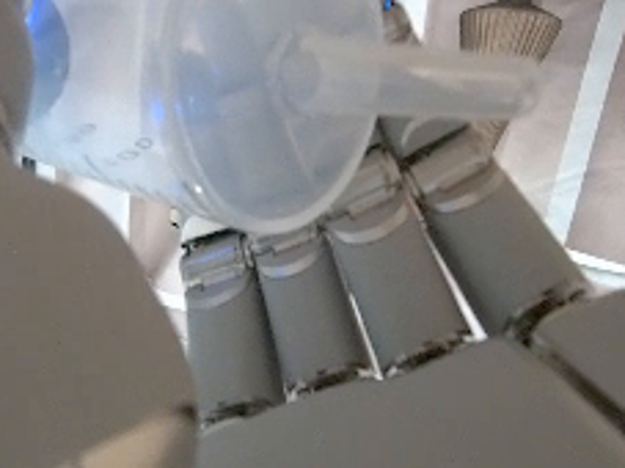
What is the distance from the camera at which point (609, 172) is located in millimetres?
470

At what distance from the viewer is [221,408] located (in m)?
0.11

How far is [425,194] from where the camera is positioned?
116mm

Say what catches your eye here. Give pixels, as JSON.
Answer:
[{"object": "clear barrel", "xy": [207, 56]}]

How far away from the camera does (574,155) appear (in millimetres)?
482

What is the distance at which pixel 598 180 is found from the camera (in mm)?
475
